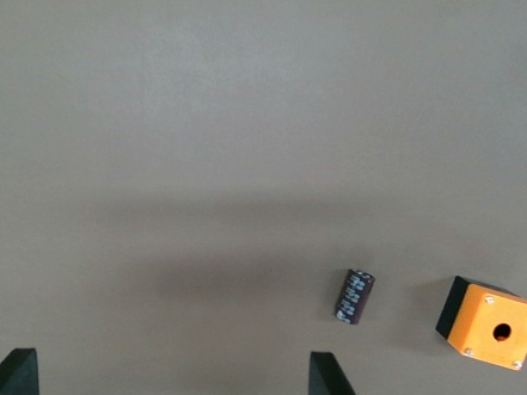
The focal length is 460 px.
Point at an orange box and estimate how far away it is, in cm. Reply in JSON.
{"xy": [492, 320], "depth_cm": 51.3}
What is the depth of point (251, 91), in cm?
53.8
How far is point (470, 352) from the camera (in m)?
0.519
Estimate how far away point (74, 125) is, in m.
0.548
